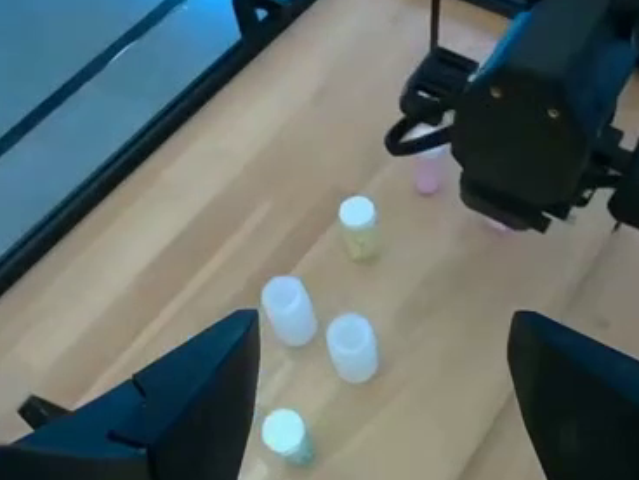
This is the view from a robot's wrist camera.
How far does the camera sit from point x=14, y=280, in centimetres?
55.5
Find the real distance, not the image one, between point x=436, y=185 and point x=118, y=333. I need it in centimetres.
31.6
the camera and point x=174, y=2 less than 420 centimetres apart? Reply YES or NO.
YES
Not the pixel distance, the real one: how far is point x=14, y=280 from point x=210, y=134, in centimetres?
24.9
